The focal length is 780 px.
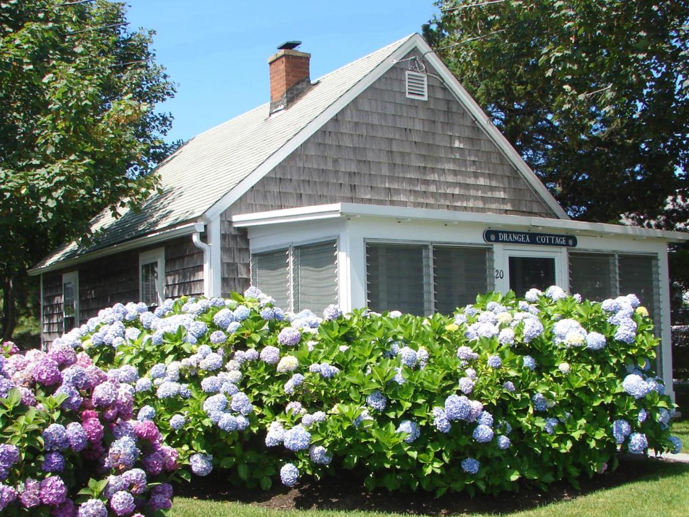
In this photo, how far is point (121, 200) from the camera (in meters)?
13.1

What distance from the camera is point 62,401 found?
4140 mm

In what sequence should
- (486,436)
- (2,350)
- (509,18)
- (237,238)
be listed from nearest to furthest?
(2,350) < (486,436) < (237,238) < (509,18)

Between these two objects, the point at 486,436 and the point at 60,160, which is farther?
the point at 60,160

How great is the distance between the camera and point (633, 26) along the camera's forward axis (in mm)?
11821

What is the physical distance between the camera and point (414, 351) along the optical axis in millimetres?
6250

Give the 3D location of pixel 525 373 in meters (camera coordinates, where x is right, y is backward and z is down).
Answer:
(1.45, -6.27, 0.92)

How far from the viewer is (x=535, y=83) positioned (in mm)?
16715

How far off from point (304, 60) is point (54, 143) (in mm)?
5068

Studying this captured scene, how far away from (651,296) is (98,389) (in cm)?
979

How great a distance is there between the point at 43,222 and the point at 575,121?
350 inches

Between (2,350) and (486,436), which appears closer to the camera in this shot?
(2,350)

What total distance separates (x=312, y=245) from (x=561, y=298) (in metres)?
3.67

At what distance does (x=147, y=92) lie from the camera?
26172 mm

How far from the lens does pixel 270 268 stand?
10.8 m

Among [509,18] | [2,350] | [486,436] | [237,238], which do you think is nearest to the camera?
[2,350]

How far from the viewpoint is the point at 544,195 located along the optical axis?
49.7 ft

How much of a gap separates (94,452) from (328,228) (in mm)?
5647

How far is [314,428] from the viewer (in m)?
5.94

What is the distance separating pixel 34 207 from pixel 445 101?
23.5ft

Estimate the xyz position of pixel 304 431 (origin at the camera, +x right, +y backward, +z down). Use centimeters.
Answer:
(-31, -590, 132)

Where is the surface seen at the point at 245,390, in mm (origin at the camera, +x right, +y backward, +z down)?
(-830, -6493, 1108)

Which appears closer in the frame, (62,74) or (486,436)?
(486,436)
